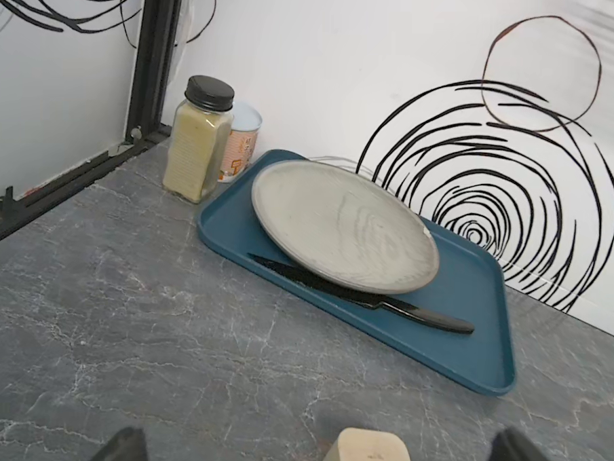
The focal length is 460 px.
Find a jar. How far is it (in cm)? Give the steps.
Pixel: (200, 127)
Edges: (183, 196), (214, 78)
Size in pixels = √((214 - 183)² + (196 - 78)²) = 122 px
Real size ≈ 10.9 cm
Depth = focal length · real size / size in pixels = 460 · 10.9 / 122 = 41.1 cm
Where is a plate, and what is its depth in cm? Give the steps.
Pixel: (349, 232)
Edges: (257, 176), (431, 280)
Size in pixels = √((431 - 257)² + (280 - 176)²) = 203 px
Real size ≈ 19.8 cm
Depth = focal length · real size / size in pixels = 460 · 19.8 / 203 = 44.9 cm
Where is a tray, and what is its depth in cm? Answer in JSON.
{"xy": [467, 288], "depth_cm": 48.0}
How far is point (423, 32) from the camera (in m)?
0.50
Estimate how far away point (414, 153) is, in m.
0.55
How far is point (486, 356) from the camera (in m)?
0.41
